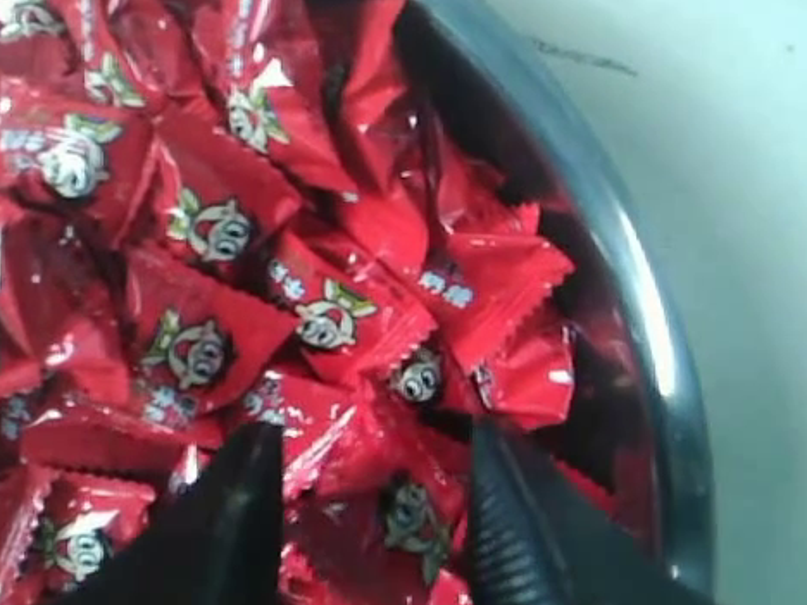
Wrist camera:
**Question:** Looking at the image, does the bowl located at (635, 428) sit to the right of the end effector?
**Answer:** Yes

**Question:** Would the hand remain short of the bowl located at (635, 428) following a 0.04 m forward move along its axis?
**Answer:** No

